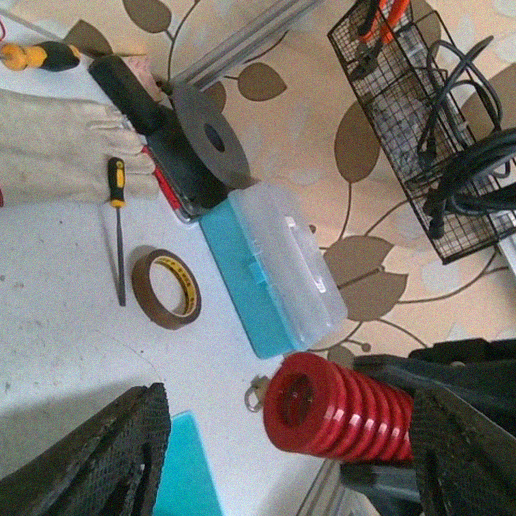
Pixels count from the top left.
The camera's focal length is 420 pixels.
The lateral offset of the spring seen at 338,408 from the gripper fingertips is 0.013 m to the right.
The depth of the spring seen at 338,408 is 0.121 m.
